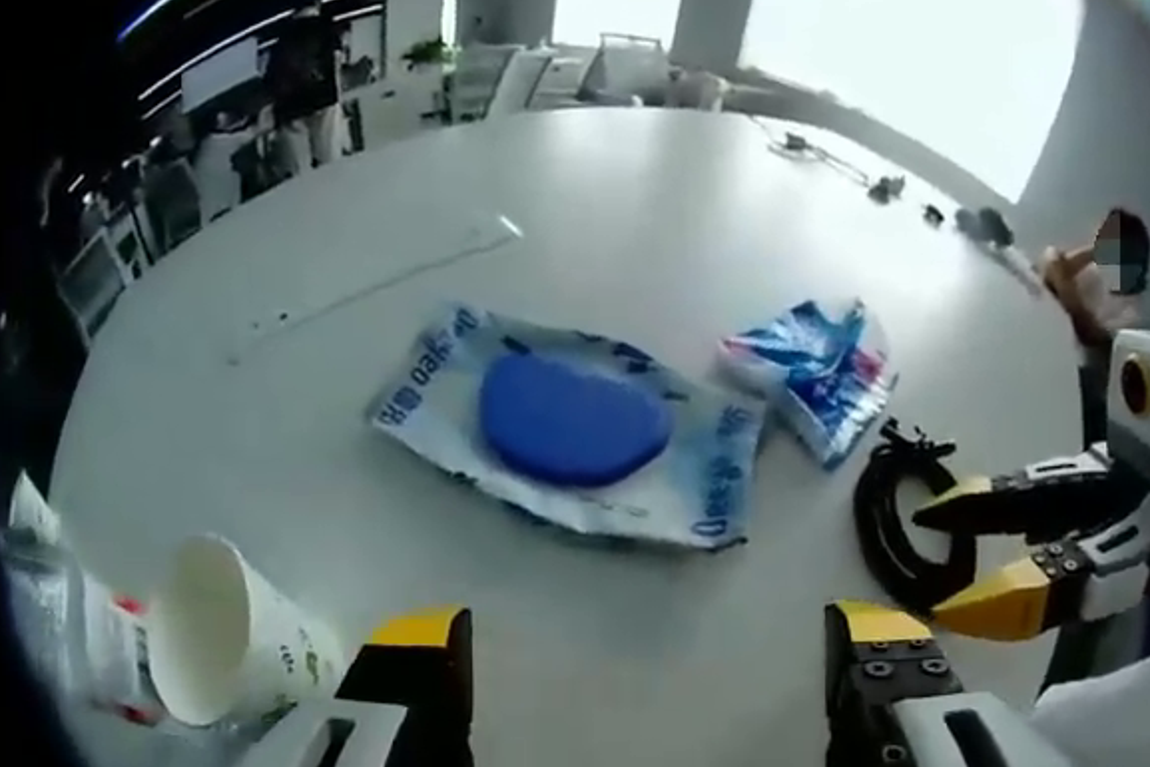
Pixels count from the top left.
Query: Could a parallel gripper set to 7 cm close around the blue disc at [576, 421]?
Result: No
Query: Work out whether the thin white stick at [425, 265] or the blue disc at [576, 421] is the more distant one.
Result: thin white stick
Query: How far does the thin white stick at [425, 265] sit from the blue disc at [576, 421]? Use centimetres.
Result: 23.0
